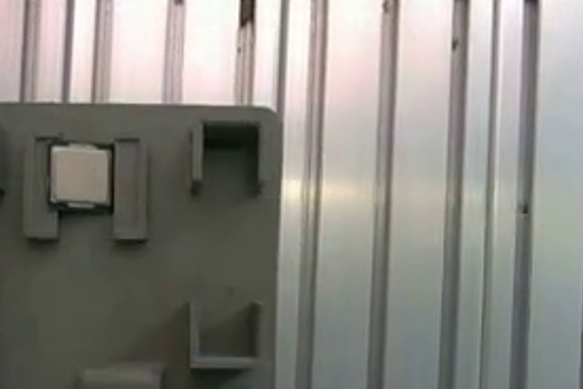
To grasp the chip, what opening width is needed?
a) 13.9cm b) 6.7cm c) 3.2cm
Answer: c)
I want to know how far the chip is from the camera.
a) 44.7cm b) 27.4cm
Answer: a)
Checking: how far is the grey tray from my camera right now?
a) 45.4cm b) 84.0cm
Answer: a)
